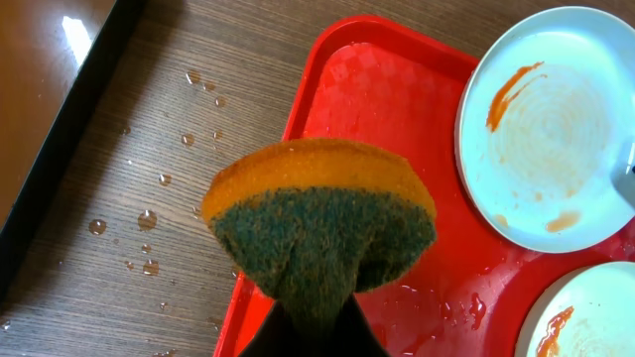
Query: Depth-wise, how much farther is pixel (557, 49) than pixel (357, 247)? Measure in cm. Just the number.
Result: 17.2
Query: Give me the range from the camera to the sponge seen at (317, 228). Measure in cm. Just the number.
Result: 7.2
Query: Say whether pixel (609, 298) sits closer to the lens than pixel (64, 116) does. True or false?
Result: False
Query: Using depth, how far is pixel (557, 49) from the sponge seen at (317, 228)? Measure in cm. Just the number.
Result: 27.9
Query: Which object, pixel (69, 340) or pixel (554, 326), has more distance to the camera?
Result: pixel (554, 326)
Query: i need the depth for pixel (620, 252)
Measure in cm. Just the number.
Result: 28.8
